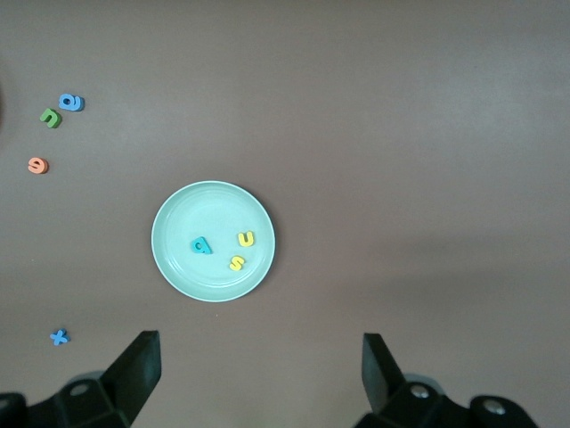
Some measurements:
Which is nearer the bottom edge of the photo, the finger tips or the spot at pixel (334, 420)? the spot at pixel (334, 420)
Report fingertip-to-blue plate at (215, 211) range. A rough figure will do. approximately 419 mm
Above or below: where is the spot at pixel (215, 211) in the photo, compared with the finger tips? above
